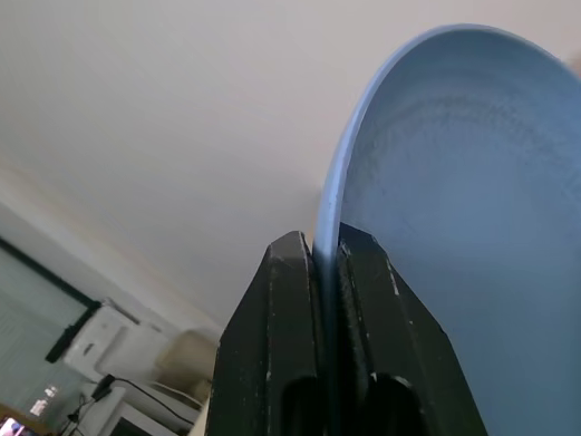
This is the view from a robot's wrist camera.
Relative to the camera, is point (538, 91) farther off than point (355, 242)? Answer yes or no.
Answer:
yes
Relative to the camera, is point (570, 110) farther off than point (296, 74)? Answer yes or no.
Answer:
no
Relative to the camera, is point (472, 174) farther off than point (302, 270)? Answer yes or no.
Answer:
yes
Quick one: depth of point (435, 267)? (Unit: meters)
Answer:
I'd say 0.134 meters.
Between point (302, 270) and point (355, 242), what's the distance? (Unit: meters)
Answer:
Straight line: 0.012 meters.
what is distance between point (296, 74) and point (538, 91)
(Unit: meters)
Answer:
I get 0.678 meters.
